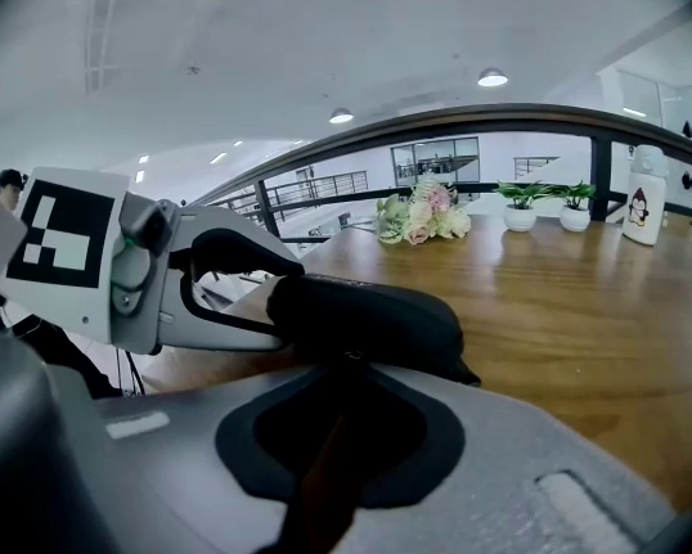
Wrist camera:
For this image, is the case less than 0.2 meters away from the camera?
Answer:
yep
